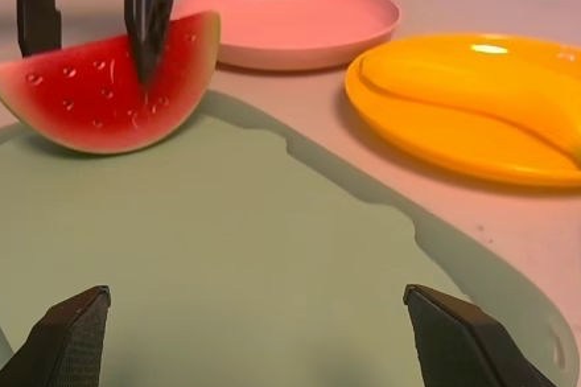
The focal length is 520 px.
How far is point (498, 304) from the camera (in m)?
0.199
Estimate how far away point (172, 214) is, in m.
0.241
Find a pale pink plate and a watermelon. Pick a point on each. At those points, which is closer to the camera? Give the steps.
Pale pink plate: at (284, 23), depth: about 41.4 cm
Watermelon: at (79, 95), depth: about 25.2 cm
Compare the depths: 25.2 < 41.4
Closer: watermelon
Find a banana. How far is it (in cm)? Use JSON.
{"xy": [534, 98], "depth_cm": 28.3}
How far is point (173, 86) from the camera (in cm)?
27.6
